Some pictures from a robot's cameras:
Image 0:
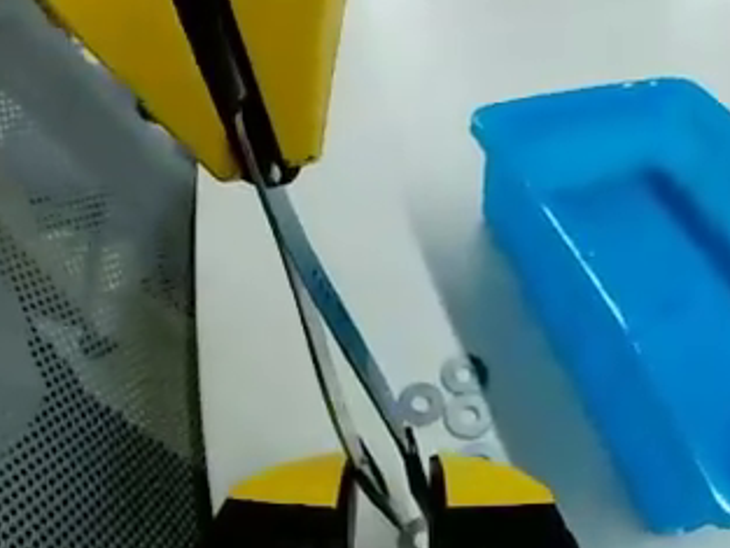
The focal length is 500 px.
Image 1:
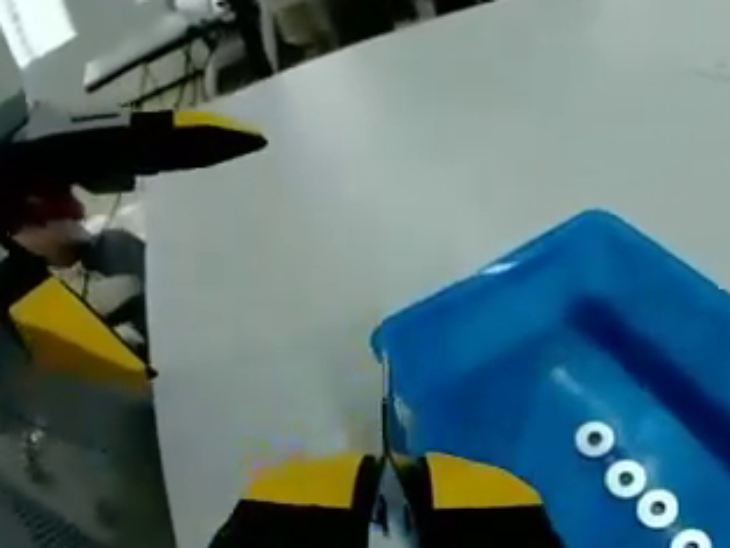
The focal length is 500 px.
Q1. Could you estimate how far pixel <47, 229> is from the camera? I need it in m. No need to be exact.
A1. 0.21

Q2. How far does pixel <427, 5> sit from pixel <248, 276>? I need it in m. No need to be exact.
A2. 2.22

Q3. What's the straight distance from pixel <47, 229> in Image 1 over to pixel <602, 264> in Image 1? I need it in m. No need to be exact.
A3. 0.27

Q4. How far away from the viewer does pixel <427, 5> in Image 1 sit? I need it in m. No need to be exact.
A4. 2.10

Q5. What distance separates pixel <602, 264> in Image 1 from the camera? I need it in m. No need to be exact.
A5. 0.21

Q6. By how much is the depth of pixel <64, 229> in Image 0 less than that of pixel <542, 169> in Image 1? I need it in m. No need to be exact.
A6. 0.15

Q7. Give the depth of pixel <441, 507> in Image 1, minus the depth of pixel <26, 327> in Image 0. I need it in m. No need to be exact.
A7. -0.08

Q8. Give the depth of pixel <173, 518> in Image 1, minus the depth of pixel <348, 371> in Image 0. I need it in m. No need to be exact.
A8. 0.03

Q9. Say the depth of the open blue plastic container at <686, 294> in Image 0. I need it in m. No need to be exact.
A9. 0.17

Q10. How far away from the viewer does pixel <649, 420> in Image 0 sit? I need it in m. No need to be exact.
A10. 0.11

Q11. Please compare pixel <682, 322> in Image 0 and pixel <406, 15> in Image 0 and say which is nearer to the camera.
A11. pixel <682, 322> in Image 0

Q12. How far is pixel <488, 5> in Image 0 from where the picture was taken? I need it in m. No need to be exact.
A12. 0.38

